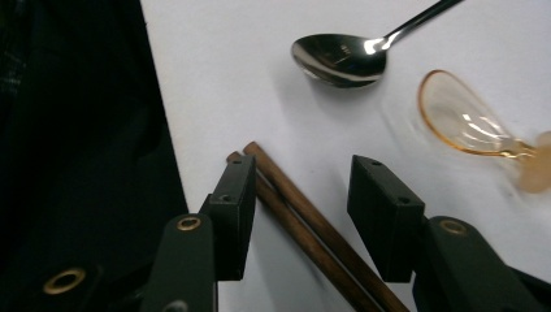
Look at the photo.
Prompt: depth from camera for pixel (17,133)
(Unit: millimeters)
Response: 185

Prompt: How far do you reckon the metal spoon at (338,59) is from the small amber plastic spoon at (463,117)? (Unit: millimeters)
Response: 60

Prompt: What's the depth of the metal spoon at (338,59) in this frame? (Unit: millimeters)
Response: 117

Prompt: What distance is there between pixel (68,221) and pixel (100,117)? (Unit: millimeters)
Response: 81

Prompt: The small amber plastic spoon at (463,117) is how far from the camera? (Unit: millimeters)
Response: 121

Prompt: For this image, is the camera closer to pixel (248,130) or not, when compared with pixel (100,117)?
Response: Yes.

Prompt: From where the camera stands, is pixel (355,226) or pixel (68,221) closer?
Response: pixel (355,226)

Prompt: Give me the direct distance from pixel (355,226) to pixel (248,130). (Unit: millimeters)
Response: 59

